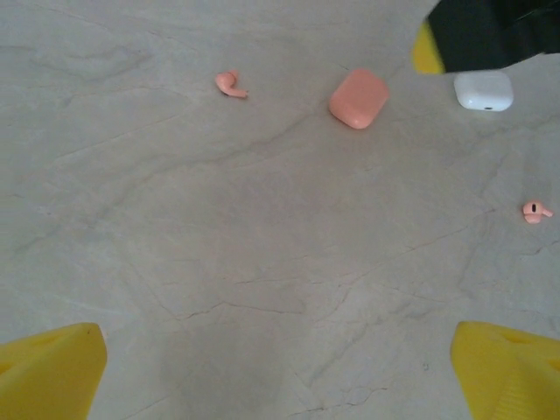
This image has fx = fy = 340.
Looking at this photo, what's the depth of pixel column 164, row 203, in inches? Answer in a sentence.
From the lens, pixel column 164, row 203 is about 10.8 in away.

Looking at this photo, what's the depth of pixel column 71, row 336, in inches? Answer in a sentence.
From the lens, pixel column 71, row 336 is about 3.2 in away.

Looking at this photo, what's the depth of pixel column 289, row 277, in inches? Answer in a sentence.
From the lens, pixel column 289, row 277 is about 10.6 in away.

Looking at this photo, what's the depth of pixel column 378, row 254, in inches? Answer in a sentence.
From the lens, pixel column 378, row 254 is about 11.4 in away.

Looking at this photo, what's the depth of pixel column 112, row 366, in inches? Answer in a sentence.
From the lens, pixel column 112, row 366 is about 9.1 in away.

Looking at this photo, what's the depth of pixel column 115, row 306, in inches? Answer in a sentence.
From the lens, pixel column 115, row 306 is about 9.6 in away.

